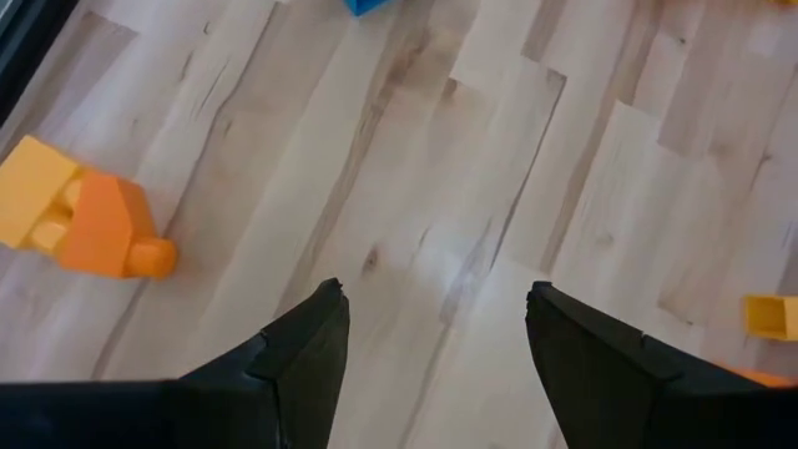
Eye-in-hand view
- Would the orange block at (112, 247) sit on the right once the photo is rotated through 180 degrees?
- Yes.
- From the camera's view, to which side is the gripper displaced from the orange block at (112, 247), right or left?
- Right.
